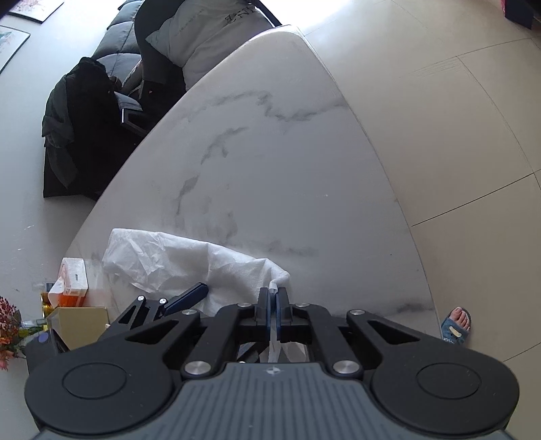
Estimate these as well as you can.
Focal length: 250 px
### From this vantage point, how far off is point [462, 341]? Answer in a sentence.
Measured from the camera, point [462, 341] is 0.595 m away.

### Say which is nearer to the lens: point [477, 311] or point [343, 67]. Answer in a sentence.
In the depth comparison of point [477, 311] and point [343, 67], the closer one is point [477, 311].

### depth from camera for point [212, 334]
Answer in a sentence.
In camera coordinates, point [212, 334] has a depth of 0.074 m.

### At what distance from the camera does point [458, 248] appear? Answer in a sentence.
Point [458, 248] sits 0.707 m from the camera.

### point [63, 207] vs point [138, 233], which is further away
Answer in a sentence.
Between point [138, 233] and point [63, 207], the one that lies farther from the camera is point [63, 207].

